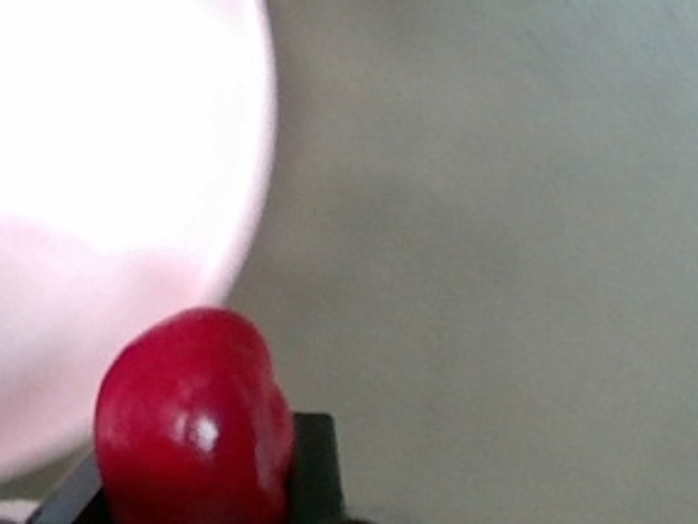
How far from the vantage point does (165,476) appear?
123 mm

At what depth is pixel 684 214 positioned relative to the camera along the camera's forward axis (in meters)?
0.269

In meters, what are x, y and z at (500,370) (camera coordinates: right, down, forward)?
(0.043, 0.030, 0.280)

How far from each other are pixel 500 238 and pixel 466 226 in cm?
1.1

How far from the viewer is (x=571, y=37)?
23.8 cm

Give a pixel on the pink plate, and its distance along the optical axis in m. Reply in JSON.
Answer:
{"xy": [23, 111], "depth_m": 0.213}

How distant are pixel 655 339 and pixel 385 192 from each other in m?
0.096

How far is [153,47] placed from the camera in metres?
0.208

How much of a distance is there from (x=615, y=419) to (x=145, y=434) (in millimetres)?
204

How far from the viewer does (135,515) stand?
12.8 centimetres

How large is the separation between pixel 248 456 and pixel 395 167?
13.2cm

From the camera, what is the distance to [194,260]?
0.221m

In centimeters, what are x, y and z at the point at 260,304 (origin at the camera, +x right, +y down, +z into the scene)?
(-2.4, 1.1, 25.5)

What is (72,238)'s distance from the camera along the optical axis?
228 mm

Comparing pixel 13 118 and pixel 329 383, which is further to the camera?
pixel 329 383

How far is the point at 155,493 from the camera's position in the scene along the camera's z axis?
124mm

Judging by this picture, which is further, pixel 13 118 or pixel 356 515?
pixel 13 118

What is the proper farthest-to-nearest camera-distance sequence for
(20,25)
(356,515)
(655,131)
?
(655,131), (20,25), (356,515)
